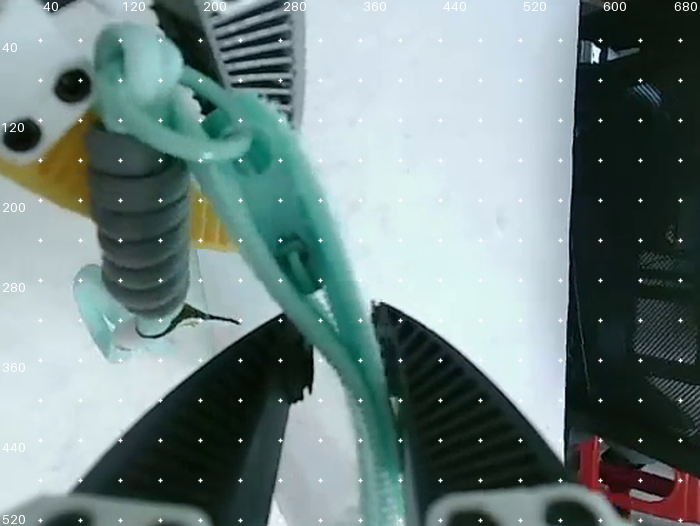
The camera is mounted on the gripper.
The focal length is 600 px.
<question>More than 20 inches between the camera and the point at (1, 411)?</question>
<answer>Nope</answer>
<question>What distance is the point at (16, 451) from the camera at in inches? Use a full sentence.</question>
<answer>Along the camera's viewing axis, the point at (16, 451) is 9.6 inches out.</answer>
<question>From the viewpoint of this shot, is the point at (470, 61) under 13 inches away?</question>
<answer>Nope</answer>
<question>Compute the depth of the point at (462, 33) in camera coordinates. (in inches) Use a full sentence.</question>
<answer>The estimated depth of the point at (462, 33) from the camera is 17.3 inches.</answer>
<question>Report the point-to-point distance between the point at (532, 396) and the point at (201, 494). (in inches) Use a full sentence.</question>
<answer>The 3D distance between the point at (532, 396) and the point at (201, 494) comes to 18.1 inches.</answer>
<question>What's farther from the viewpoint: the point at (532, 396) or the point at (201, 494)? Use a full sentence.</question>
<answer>Comparing how far the point at (532, 396) and the point at (201, 494) are from the camera, the farther is the point at (532, 396).</answer>
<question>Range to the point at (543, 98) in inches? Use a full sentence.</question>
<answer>In this image, the depth of the point at (543, 98) is roughly 20.3 inches.</answer>
